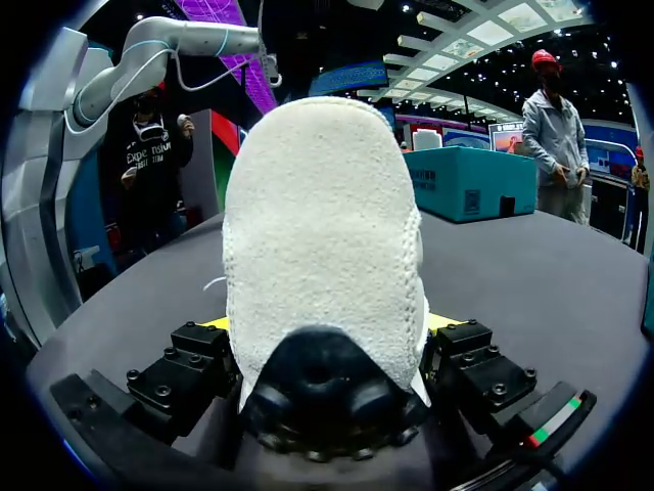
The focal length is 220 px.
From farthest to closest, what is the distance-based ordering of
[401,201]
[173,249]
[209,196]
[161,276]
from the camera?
[209,196] > [173,249] > [161,276] > [401,201]

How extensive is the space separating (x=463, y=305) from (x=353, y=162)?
15.2 cm

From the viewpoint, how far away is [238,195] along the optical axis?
0.064m

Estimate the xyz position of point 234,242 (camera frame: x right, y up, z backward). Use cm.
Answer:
(-3.0, -0.2, -6.3)

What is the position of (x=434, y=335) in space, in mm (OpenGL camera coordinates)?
(43, -42, -76)

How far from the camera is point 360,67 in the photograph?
5.455 m

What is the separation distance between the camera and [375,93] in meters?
6.400

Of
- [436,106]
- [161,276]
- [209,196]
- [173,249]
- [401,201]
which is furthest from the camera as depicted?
[436,106]

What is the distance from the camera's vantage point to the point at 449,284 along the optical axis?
177 millimetres

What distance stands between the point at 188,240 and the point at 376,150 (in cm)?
47.4

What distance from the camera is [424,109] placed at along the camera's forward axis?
6.226 meters

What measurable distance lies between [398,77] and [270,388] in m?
8.298

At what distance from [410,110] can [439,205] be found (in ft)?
25.350

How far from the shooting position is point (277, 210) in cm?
6.1

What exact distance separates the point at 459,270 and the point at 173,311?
0.294 m

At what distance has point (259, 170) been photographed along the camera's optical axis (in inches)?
2.47

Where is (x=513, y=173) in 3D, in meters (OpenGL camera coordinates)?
(0.393, 0.133, -0.330)

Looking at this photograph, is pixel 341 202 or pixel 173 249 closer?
pixel 341 202

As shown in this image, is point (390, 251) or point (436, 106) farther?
point (436, 106)

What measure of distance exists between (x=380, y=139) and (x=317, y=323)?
59 mm

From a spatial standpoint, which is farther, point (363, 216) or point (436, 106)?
point (436, 106)

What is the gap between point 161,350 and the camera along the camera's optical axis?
0.109 meters

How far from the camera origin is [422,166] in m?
0.448
